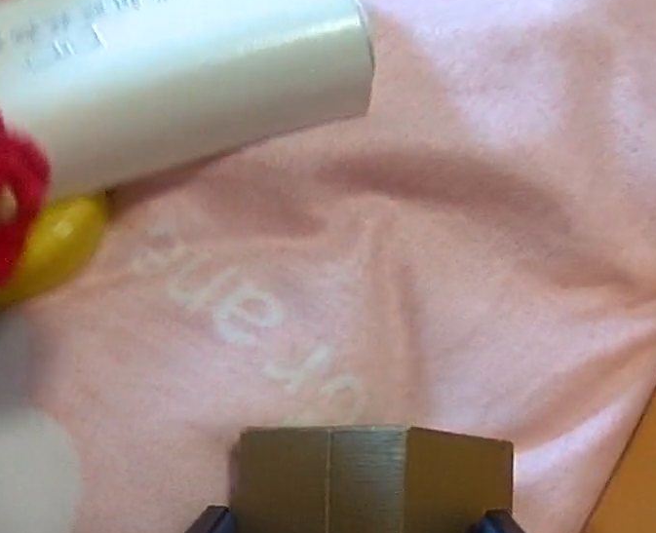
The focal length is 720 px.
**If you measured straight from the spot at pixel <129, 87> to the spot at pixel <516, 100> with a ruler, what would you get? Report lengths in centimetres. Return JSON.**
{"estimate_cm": 10.7}

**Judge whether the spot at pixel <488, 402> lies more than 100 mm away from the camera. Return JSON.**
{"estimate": true}

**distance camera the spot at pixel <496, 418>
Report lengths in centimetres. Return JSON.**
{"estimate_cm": 19.1}

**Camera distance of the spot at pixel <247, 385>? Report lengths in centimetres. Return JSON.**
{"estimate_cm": 18.4}

